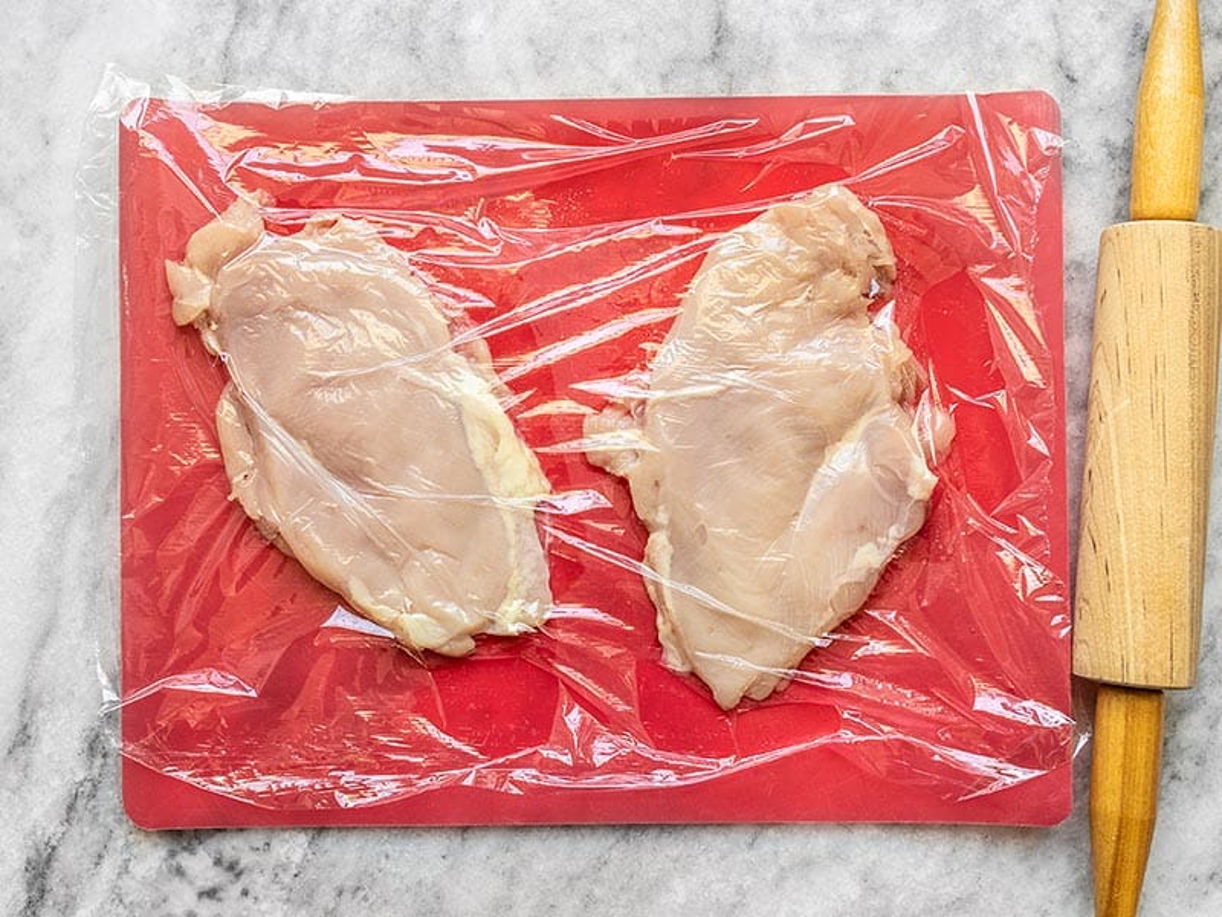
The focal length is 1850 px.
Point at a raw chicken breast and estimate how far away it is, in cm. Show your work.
Pixel: (770, 443)
Edges: (724, 705), (821, 191)
Apparent size = √((821 − 724)² + (705 − 191)²) = 523 px
Real size ≈ 20.0 cm
Distance from the camera = focal length × real size / apparent size = 1850 × 20.0 / 523 = 70.7 cm
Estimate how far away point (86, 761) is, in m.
0.737
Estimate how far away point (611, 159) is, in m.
0.726
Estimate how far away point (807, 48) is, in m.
0.738
